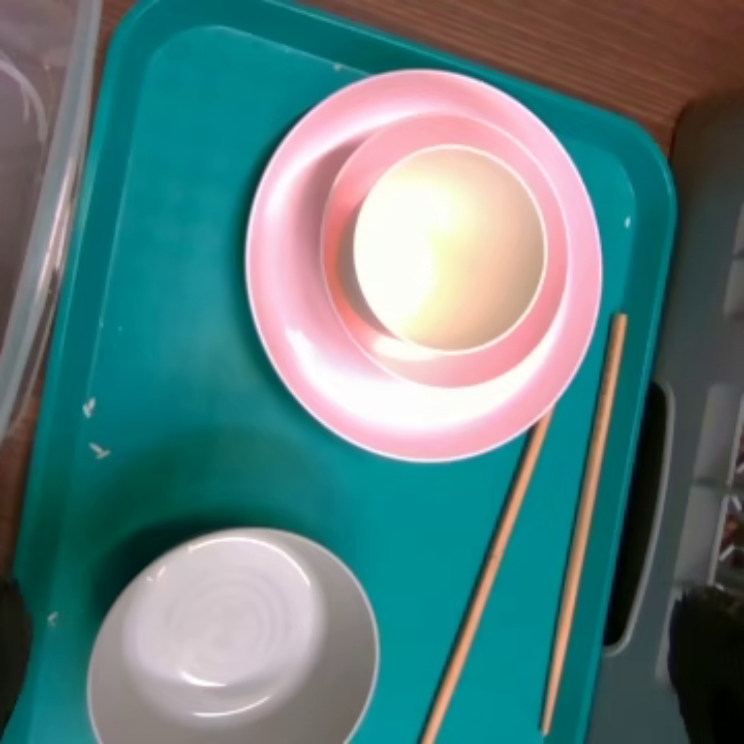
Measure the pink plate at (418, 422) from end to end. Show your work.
Actual size ≈ 18.7 cm
Opposite edges: (423, 71), (423, 459)
Size in the image = 459 - 71 = 388 px
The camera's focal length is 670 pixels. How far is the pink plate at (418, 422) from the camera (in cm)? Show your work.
Distance from the camera = focal length × actual size / size in the image = 670 × 18.7 / 388 = 32.3 cm
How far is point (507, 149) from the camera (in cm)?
30.7
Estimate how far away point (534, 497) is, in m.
0.372
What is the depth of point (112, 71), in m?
0.280
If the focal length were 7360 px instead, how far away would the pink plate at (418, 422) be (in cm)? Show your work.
Distance from the camera = focal length × actual size / size in the image = 7360 × 18.7 / 388 = 354.7 cm
